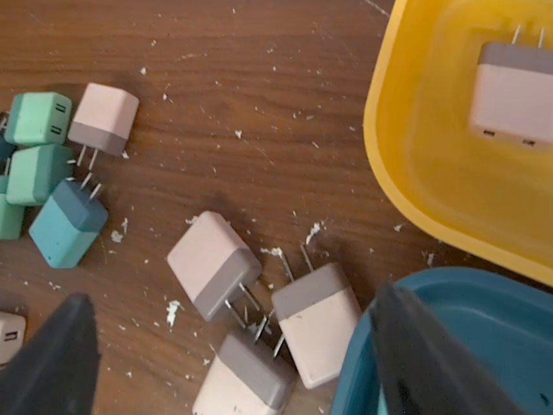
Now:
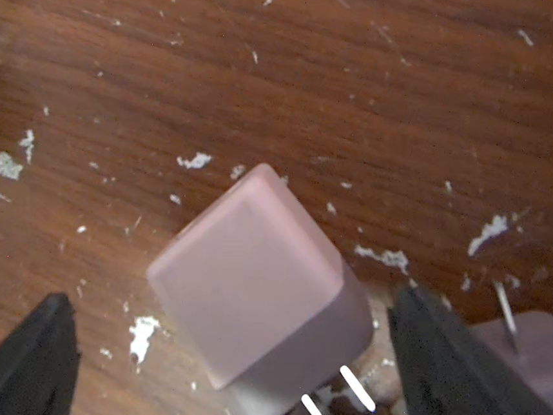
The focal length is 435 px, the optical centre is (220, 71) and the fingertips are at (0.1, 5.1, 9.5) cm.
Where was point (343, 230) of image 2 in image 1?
[254, 241]
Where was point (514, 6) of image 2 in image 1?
[309, 133]
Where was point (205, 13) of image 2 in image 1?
[195, 155]
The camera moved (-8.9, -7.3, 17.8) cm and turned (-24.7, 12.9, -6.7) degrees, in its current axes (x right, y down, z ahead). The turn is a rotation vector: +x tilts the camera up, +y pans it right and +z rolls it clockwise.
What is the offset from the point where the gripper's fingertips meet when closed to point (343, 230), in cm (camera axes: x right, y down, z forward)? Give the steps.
In image 1: (254, 241)
Lens distortion: small
With the camera's turn undone = (254, 241) rotated by (24.7, -12.9, 6.7) degrees = (147, 43)
Shift in x = 147 - 343 = -196 px
Pixels from centre = 147 - 220 = -73 px
Depth = (focal length * move right - pixels from centre * move ahead) / shift = (435 * (-8.9) - (-73) * 17.8) / (-196) = (-3871.5 - (-1299.4)) / (-196) = -2572.1 / (-196) = 13.1 cm
Right of the camera: about 3.7 cm
Down from the camera: about 4.5 cm
From the fingertips = (right, down, depth) - fingertips = (3.7, 4.5, 13.1) - (0.1, 5.1, 9.5) = (3.6, -0.6, 3.6) cm
Between the fingers? no
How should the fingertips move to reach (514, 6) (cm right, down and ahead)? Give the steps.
In image 1: (309, 133)
Lens distortion: small
With the camera's turn undone = (309, 133) rotated by (24.7, -12.9, 6.7) degrees = (213, -54)
Shift in x = 213 - 514 = -301 px
Pixels from centre = 213 - 220 = -7 px
Depth = (focal length * move right - pixels from centre * move ahead) / shift = (435 * (-8.9) - (-7) * 17.8) / (-301) = (-3871.5 - (-124.6)) / (-301) = -3746.9 / (-301) = 12.4 cm
Right of the camera: about 8.3 cm
Down from the camera: about -1.7 cm
From the fingertips = (right, down, depth) - fingertips = (8.3, -1.7, 12.4) - (0.1, 5.1, 9.5) = (8.2, -6.8, 2.9) cm
Between the fingers? no
